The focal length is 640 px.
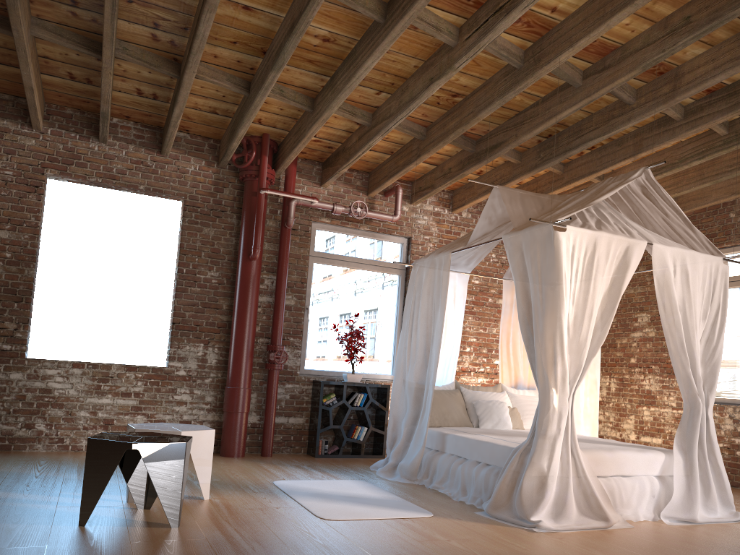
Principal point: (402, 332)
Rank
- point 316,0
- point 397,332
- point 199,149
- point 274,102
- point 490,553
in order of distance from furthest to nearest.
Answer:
point 397,332 > point 199,149 > point 274,102 > point 316,0 > point 490,553

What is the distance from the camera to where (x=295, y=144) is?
6357 mm

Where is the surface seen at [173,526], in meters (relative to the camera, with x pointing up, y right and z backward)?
(-1.11, -1.30, -3.64)

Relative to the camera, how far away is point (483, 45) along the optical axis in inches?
175

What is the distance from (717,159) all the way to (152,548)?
6454mm

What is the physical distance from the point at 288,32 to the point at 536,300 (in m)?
2.59

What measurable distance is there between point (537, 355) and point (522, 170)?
3.02 meters

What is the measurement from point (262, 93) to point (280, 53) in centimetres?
64

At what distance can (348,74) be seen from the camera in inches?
199

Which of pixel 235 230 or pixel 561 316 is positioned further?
pixel 235 230

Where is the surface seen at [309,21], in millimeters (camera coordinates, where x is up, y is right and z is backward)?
(2072, -622, -4242)

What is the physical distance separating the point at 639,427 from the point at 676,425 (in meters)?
0.57

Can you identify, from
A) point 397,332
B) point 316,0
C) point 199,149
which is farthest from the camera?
point 397,332

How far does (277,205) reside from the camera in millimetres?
7198

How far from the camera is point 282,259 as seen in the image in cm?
695

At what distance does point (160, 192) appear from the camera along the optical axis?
666 centimetres

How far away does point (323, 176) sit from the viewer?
7.36m

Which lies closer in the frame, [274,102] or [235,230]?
[274,102]

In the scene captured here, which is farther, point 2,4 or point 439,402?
point 439,402

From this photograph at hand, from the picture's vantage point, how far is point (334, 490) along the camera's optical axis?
16.7 feet

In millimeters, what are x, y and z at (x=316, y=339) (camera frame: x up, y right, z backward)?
(-78, -999, -7441)

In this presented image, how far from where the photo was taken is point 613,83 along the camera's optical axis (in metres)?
4.87

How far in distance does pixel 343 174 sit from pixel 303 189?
1.77 feet
